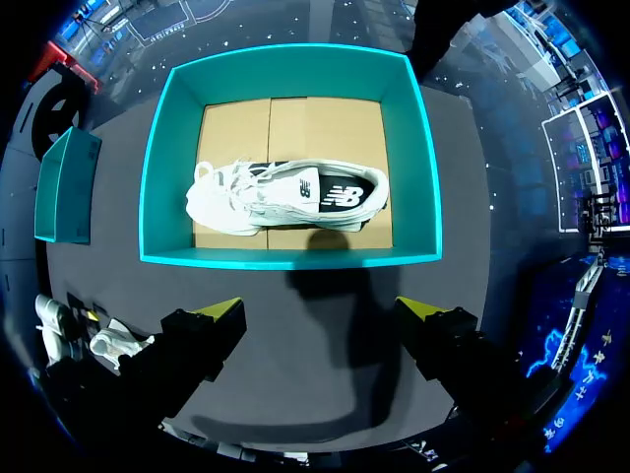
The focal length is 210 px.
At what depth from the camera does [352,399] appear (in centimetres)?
33.7

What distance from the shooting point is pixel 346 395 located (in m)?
0.34

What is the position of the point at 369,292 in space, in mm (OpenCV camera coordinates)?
(87, 113, 346)

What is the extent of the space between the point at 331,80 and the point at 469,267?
1.503 feet

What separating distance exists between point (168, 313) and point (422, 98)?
0.73 metres

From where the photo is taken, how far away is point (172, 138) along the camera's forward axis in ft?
0.81

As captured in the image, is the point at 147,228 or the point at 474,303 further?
the point at 474,303

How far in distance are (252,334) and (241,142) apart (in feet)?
1.14

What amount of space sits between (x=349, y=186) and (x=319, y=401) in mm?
436

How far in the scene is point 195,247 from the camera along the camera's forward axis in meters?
0.33

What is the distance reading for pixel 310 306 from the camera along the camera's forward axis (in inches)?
13.37

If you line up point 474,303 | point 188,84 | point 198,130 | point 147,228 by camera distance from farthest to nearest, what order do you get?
point 474,303, point 198,130, point 188,84, point 147,228

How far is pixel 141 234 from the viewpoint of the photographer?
0.627 ft

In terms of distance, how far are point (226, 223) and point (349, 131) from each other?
0.848 ft

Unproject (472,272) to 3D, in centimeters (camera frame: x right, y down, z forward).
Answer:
(33.7, 9.9, 36.2)

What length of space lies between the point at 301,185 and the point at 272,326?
9.93 inches

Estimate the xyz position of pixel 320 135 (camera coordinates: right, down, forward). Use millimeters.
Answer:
(1, -161, 342)

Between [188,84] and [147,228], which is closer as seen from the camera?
[147,228]

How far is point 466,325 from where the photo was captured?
6.1cm

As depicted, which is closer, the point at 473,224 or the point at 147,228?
the point at 147,228

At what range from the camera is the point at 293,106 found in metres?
0.34

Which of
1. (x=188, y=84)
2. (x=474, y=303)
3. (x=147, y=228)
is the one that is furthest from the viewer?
(x=474, y=303)

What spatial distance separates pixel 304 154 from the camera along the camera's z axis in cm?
34.0
